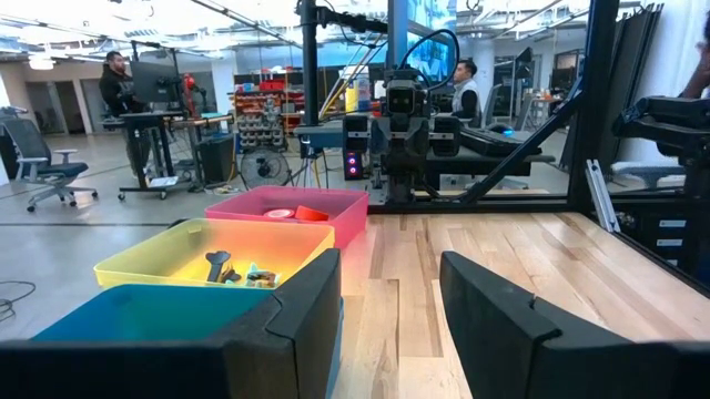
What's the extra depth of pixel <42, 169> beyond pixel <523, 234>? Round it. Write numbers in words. Two hundred seventy centimetres
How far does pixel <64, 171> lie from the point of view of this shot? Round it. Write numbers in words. Three hundred nineteen centimetres
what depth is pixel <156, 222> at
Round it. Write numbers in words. Two hundred forty-seven centimetres
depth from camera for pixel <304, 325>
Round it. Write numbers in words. Seven centimetres
